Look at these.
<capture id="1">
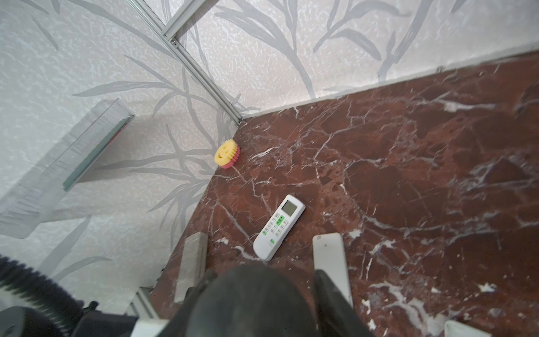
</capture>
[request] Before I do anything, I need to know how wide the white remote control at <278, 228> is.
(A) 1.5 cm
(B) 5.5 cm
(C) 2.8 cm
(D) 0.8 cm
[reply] B
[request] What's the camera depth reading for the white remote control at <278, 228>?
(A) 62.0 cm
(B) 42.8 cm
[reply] B
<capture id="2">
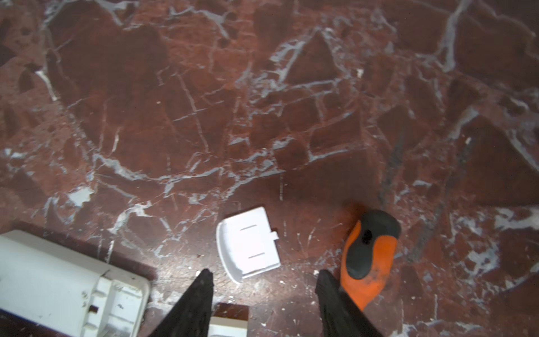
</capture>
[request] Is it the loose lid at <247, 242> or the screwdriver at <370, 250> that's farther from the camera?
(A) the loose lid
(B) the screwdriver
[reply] A
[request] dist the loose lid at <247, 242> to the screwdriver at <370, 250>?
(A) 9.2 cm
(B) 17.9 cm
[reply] A
